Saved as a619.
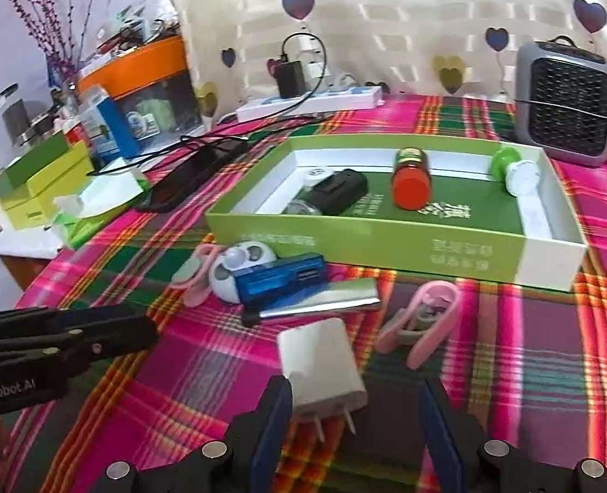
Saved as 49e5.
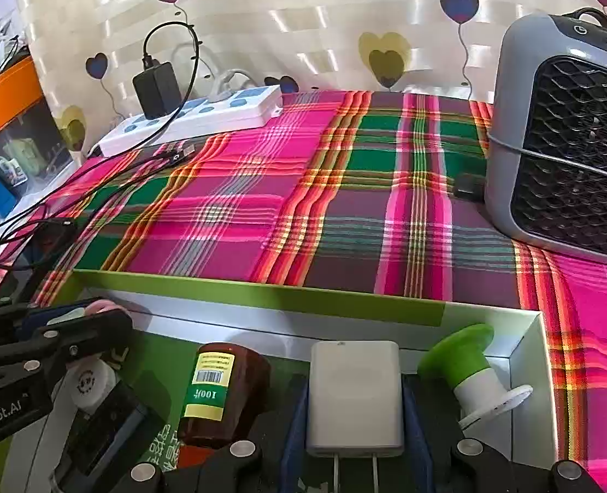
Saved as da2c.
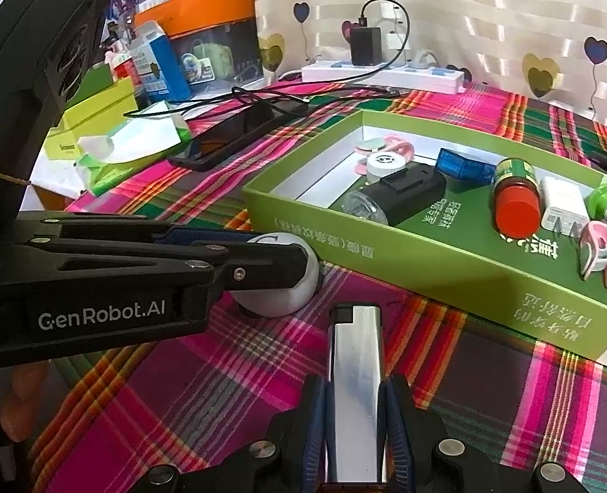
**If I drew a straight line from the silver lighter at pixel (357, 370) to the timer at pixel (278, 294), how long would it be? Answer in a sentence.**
My estimate is 0.050 meters.

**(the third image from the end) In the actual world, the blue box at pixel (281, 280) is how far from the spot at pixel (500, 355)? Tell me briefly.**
Close to 0.120 meters.

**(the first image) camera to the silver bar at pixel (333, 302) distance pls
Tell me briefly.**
Depth: 0.175 meters.

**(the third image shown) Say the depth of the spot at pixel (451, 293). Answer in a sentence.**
I'd estimate 0.140 meters.

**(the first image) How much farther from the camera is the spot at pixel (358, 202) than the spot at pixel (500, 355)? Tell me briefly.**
Roughly 0.129 meters.

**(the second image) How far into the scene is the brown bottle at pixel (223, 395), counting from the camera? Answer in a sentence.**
The brown bottle at pixel (223, 395) sits about 0.102 meters away.

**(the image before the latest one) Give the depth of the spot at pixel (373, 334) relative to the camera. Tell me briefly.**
0.129 meters from the camera.

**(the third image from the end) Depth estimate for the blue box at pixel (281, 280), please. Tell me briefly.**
About 0.183 meters.

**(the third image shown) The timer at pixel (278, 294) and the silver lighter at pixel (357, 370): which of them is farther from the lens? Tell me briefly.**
Farther: the timer

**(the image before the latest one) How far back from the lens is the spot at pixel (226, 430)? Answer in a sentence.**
The depth is 0.094 meters.

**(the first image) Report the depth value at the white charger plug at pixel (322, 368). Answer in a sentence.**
I'd estimate 0.133 meters.

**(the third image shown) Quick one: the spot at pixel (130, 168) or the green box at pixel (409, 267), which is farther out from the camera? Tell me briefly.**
The spot at pixel (130, 168), I'd say.

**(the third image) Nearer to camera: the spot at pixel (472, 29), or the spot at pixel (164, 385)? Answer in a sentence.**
The closer one is the spot at pixel (164, 385).

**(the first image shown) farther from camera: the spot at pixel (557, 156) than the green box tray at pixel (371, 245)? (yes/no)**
Yes

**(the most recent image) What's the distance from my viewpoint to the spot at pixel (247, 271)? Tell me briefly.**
Close to 0.123 meters.

